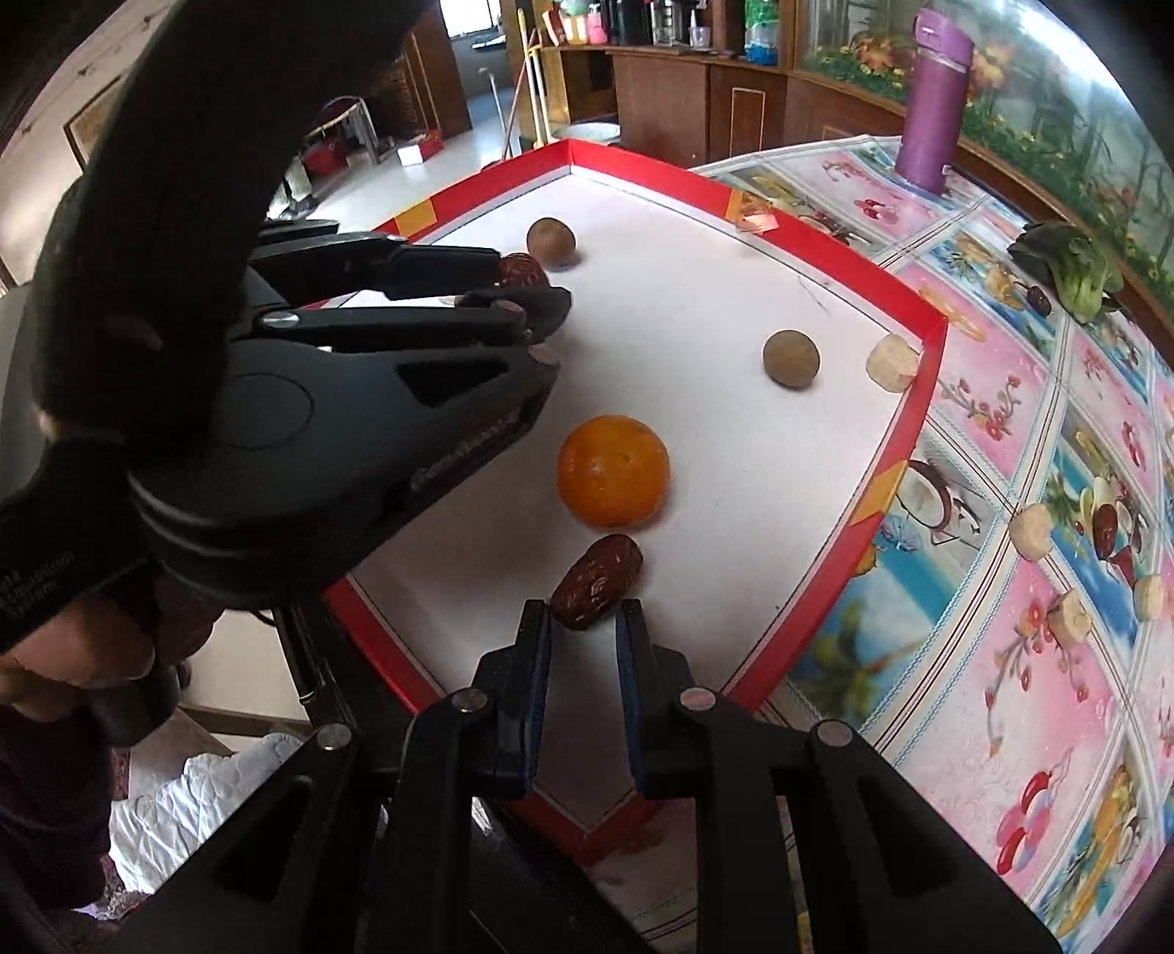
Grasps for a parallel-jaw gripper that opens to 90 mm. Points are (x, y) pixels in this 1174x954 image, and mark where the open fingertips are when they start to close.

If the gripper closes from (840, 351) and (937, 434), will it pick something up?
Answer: Yes

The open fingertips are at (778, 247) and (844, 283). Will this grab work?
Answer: No

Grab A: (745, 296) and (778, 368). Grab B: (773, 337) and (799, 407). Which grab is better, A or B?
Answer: B

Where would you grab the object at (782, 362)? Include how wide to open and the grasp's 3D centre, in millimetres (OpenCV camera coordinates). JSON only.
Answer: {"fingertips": [[735, 343], [834, 396]], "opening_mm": 46, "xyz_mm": [82, -52, 165]}

